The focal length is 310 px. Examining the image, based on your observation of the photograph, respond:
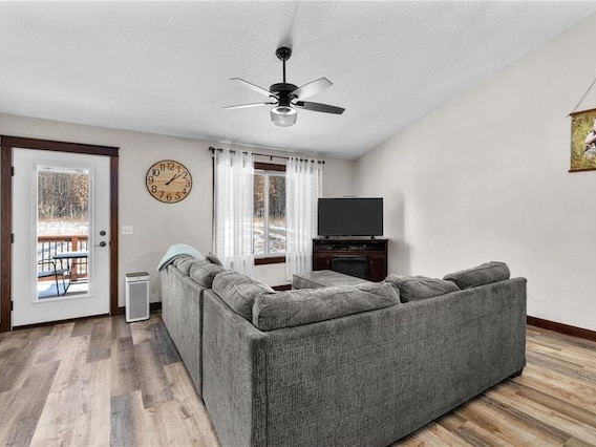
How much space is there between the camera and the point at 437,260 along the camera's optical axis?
179 inches

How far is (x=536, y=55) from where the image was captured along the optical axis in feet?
11.2

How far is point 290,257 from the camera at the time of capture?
17.4 feet

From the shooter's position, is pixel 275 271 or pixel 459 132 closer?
pixel 459 132

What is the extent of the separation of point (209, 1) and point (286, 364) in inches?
96.3

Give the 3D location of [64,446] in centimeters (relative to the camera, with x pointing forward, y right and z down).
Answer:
(174, -127, 121)

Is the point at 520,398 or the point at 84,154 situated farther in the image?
the point at 84,154

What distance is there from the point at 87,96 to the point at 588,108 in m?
5.11

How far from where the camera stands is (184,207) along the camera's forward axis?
444 cm

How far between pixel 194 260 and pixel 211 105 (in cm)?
188

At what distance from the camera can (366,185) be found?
19.3 feet

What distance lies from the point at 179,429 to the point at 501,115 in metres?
4.52

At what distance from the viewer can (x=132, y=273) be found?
3.98m

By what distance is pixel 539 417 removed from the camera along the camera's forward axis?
1.88 metres

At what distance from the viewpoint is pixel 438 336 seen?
1789mm

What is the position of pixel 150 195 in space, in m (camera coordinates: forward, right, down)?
(4.20, -1.96, -0.37)

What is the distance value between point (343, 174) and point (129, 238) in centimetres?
385

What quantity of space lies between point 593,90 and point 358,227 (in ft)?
10.6

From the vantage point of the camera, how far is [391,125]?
482cm

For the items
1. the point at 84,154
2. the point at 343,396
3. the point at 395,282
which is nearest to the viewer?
the point at 343,396

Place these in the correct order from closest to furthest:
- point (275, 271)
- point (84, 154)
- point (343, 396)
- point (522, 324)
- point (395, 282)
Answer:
point (343, 396)
point (395, 282)
point (522, 324)
point (84, 154)
point (275, 271)

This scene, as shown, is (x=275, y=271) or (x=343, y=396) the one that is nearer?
(x=343, y=396)

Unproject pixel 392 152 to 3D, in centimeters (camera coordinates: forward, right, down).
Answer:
(528, 164, -122)
